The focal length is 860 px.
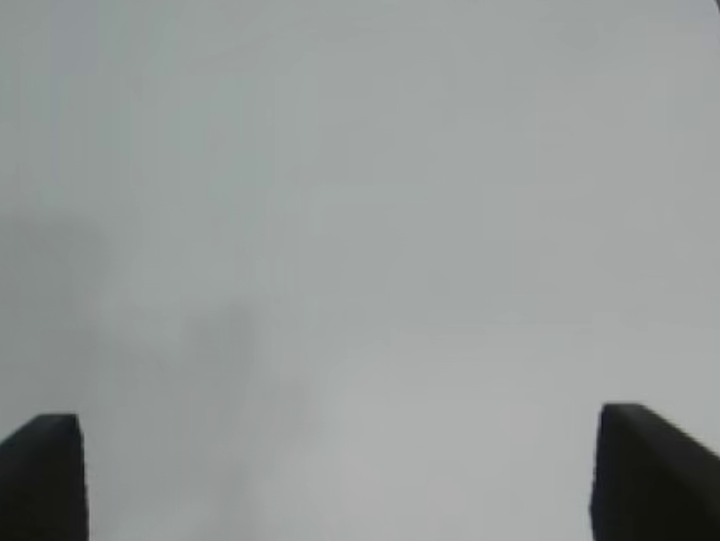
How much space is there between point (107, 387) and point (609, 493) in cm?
31.3

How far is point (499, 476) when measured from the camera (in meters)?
0.359

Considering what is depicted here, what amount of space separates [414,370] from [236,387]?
0.079 metres

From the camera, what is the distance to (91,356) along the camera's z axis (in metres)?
0.382

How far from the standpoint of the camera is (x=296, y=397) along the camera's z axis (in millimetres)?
374

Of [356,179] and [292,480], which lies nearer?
[292,480]

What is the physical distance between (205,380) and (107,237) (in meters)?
0.093

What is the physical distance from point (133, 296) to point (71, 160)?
9.1cm

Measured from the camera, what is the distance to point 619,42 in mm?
475

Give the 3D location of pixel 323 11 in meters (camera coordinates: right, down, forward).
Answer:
(-0.021, -0.149, 0.489)

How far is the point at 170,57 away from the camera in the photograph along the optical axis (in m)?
0.473

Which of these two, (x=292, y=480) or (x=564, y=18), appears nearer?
(x=292, y=480)

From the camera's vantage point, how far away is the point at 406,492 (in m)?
0.354

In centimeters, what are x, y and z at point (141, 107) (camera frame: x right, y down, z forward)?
(-11.8, -8.8, 45.6)

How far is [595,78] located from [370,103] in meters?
0.121

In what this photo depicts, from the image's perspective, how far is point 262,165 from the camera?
1.432 feet

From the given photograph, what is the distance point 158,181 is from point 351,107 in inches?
4.27

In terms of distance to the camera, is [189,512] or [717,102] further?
[717,102]

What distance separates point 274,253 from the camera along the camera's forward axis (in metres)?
0.411

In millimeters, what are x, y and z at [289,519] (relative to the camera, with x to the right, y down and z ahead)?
(-28, 99, 346)

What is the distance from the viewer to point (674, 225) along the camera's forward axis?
418 mm
